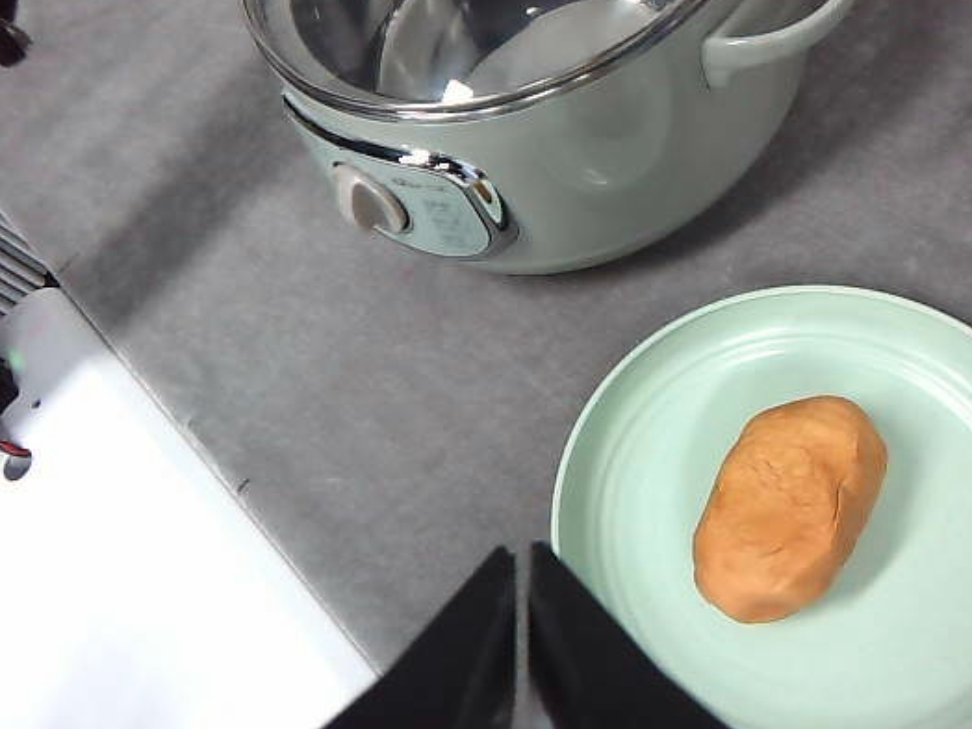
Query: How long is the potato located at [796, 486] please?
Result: 9.0 cm
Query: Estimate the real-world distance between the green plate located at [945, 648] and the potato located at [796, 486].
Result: 8.2 cm
